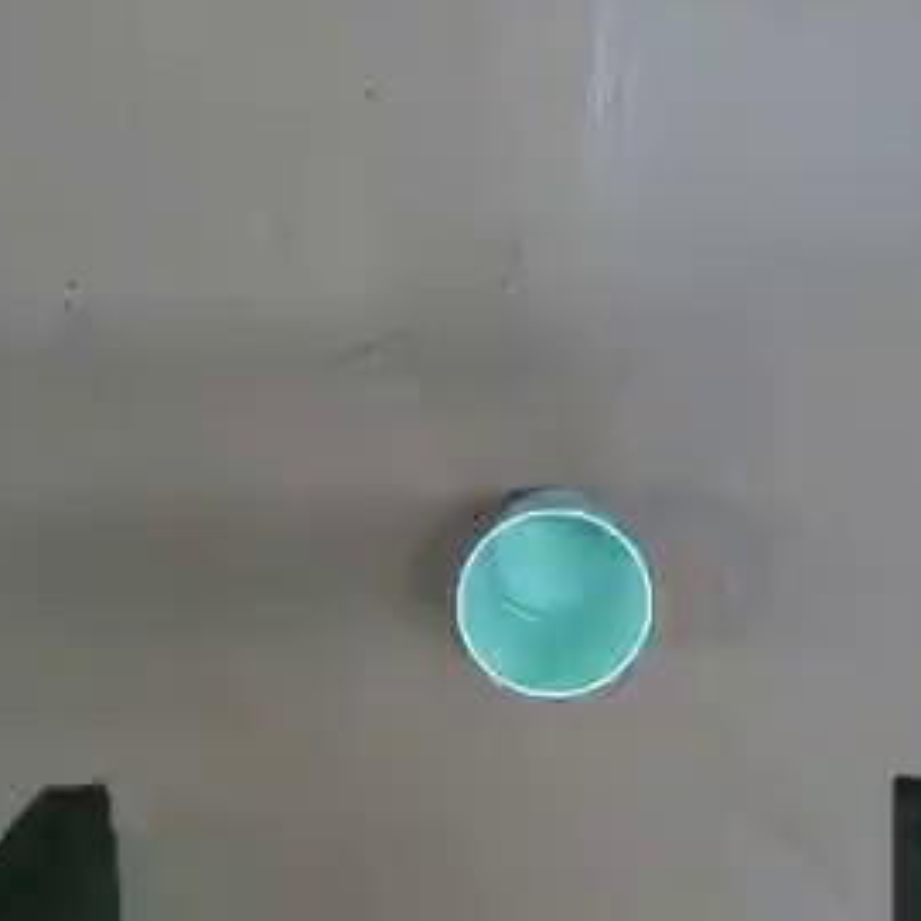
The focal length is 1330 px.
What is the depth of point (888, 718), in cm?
61.5
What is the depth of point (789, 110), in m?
0.585
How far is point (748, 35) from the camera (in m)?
0.581
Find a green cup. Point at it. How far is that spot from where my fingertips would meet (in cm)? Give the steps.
Where the fingertips would meet: at (515, 789), depth ≈ 15.6 cm
Green cup: at (557, 585), depth ≈ 58.3 cm
Forward = object depth − fingertip depth = 58.3 − 15.6 = 42.7 cm
Right of the fingertips ≈ -0.5 cm
Down from the fingertips ≈ 5.9 cm
Total distance = √(forward² + right² + down²) = √(42.7² + (-0.5)² + 5.9²) = 43.1 cm
